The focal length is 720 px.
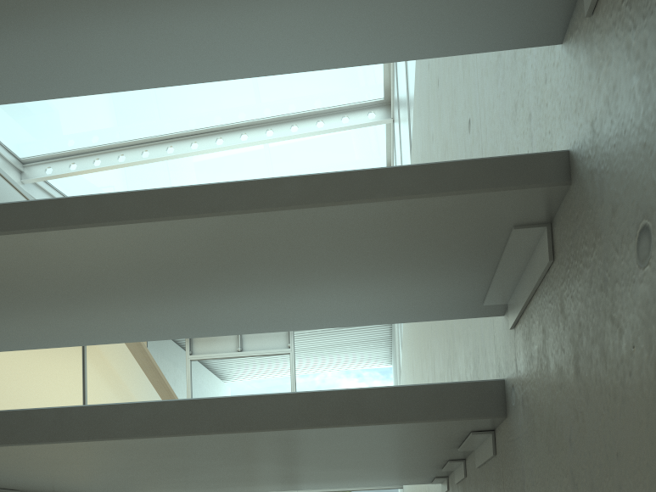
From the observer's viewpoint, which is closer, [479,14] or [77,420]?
[479,14]

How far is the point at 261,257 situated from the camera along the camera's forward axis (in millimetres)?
986

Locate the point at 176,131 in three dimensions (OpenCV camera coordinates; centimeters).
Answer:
(-177, -127, 922)

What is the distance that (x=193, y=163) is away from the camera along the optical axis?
994 cm

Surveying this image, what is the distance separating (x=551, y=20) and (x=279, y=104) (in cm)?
828

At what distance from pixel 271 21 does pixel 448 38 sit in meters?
0.19

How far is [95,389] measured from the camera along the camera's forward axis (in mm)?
3251

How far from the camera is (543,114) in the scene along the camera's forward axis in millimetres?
986

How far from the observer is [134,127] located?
9035mm

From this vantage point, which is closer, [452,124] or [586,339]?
[586,339]

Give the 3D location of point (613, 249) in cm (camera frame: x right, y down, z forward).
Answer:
(26, 1, 68)

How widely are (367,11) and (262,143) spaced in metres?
8.51

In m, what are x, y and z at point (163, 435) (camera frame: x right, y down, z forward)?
(-0.30, 0.34, 1.29)

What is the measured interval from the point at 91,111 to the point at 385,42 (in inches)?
326

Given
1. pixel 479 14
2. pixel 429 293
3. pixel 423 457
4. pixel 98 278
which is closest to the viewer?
pixel 479 14

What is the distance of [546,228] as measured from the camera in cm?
93

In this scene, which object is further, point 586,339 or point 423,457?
point 423,457

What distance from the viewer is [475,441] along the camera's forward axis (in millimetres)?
1502

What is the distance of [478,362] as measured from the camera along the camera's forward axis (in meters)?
1.64

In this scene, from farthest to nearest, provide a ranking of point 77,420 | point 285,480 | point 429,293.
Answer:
point 285,480 → point 77,420 → point 429,293

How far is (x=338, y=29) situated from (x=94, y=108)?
823 centimetres

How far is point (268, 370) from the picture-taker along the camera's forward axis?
1342 centimetres

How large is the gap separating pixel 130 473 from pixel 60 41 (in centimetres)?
137
